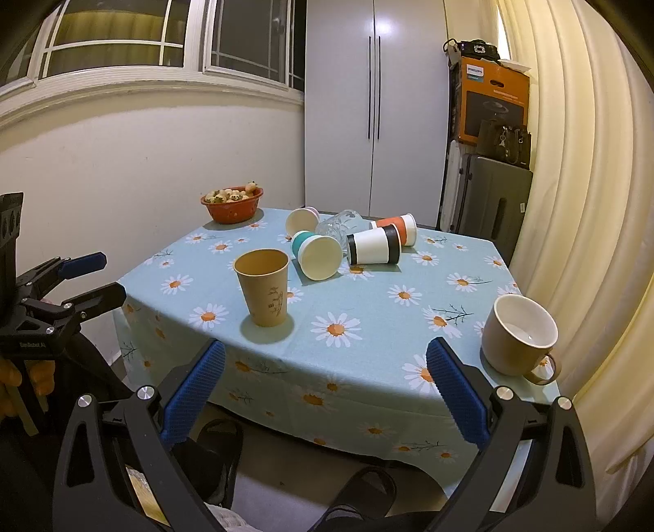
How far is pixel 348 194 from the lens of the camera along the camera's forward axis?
1.778 meters

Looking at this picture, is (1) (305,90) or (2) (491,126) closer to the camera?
(2) (491,126)

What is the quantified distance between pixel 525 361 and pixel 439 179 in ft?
5.226

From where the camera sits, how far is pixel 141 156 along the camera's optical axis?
600 mm

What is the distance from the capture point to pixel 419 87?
4.006ft

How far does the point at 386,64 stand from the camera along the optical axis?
1.200 meters

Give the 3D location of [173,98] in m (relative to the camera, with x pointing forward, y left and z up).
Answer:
(0.625, 0.545, 0.631)

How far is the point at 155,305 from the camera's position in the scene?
350mm

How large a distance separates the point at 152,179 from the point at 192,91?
1.291 feet

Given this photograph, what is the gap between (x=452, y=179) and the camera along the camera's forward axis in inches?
53.54

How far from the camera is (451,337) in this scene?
0.301 m

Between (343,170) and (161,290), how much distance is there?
1.575 meters

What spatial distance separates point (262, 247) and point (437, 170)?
4.757ft

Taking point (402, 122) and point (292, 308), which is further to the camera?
point (402, 122)

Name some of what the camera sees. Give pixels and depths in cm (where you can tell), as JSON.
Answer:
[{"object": "clear glass", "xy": [341, 223]}, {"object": "beige mug", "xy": [518, 335]}, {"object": "brown paper cup", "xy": [264, 292], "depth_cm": 29.0}]

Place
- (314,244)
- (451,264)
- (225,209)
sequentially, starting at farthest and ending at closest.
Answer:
(225,209)
(451,264)
(314,244)

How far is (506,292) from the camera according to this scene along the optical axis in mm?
380

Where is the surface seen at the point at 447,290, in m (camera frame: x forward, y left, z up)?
(0.393, -0.212, -0.032)
